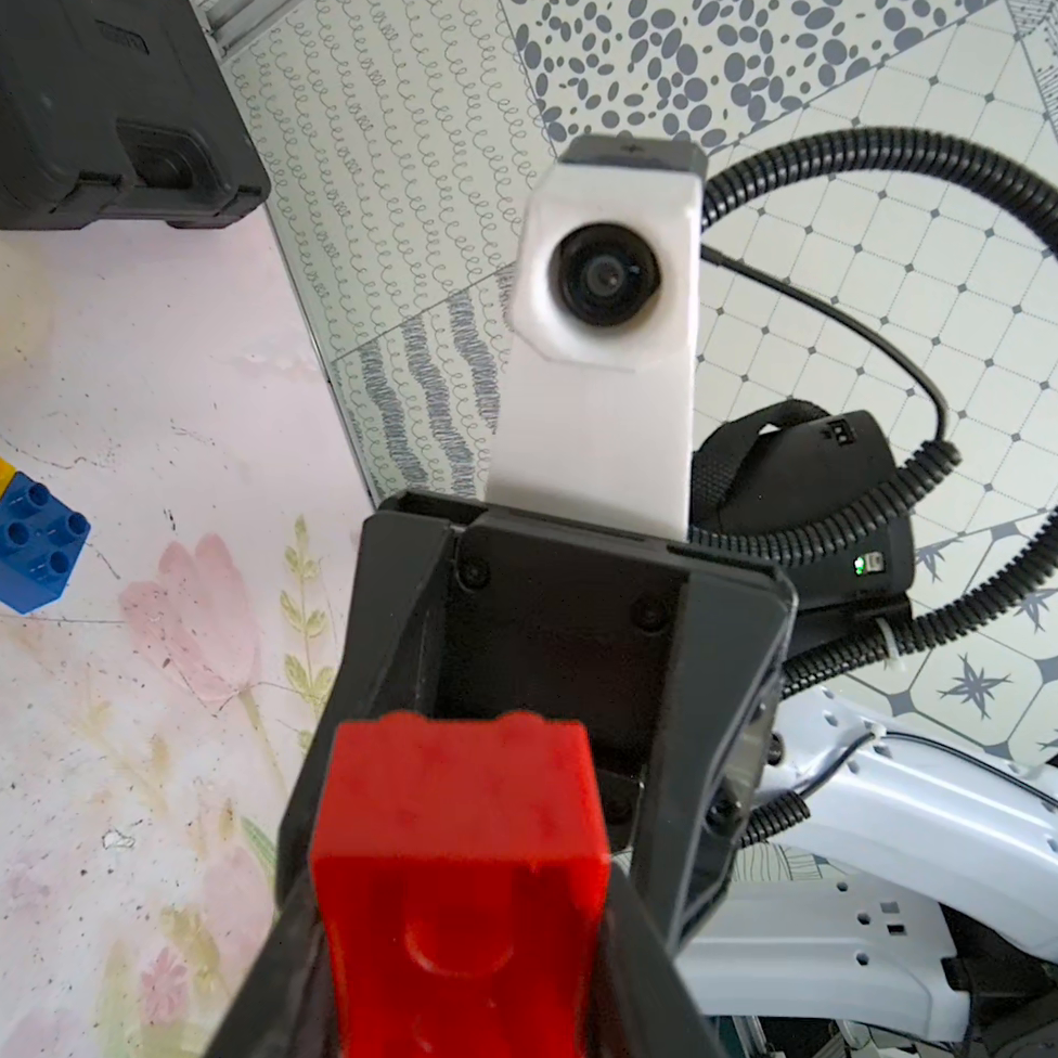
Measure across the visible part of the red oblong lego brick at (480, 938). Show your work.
True size ~ 2.8 cm
Opposite edges: (327, 938), (595, 938)
Size in the image = 595 - 327 = 268 px
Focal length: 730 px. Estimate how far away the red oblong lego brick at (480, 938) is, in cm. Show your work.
Depth = focal length * true size / size in the image = 730 * 2.8 / 268 = 7.6 cm
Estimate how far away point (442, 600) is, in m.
0.164
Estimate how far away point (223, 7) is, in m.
0.735
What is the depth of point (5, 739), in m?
0.332
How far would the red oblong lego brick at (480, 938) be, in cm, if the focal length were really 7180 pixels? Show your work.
Depth = focal length * true size / size in the image = 7180 * 2.8 / 268 = 75.0 cm
